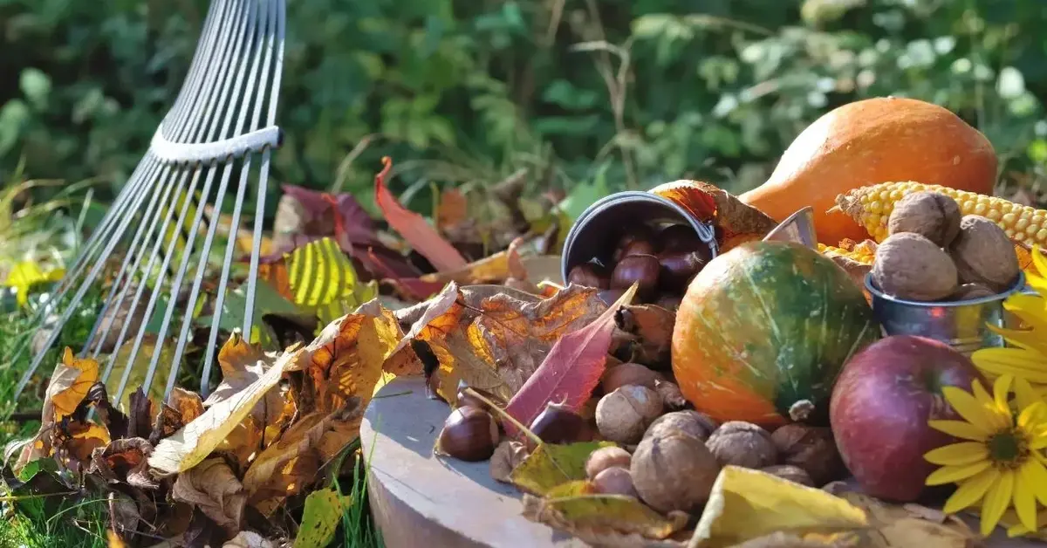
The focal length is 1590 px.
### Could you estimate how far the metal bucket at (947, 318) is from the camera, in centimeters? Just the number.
72.9

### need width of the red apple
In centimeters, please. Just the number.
7.1

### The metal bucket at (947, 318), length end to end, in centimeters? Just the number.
6.6

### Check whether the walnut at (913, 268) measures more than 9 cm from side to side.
no

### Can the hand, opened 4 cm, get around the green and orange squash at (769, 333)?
no

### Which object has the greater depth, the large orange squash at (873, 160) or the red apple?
large orange squash

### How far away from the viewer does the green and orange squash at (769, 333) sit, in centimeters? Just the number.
72.8

